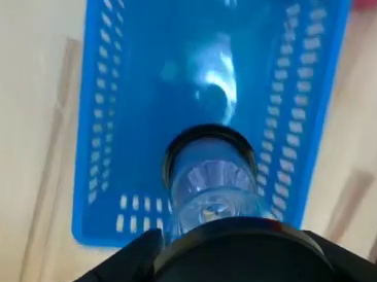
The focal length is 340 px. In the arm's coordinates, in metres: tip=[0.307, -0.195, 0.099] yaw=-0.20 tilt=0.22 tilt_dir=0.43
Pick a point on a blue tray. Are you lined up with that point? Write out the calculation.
Blue tray: at (127, 103)
Going straight down, the gripper lands at: (230, 243)
Offset right in the image ≈ -0.034 m
Offset up in the image ≈ 0.045 m
Image right, in the arm's axes = (cos(yaw), sin(yaw)) = (cos(-0.20), sin(-0.20)) = (0.980, -0.199)
Image up, in the arm's axes = (-sin(yaw), cos(yaw)) = (0.199, 0.980)
Move = offset right * image right + offset up * image up = -0.034 * (0.980, -0.199) + 0.045 * (0.199, 0.980) = (-0.024, 0.051) m
New position = tip + move = (0.307, -0.195) + (-0.024, 0.051) = (0.283, -0.144) m
Length of the move = sqrt((-0.024)^2 + 0.051^2) = 0.056 m
Lined up (within 0.02 m)? 0.056 >= 0.02, so no
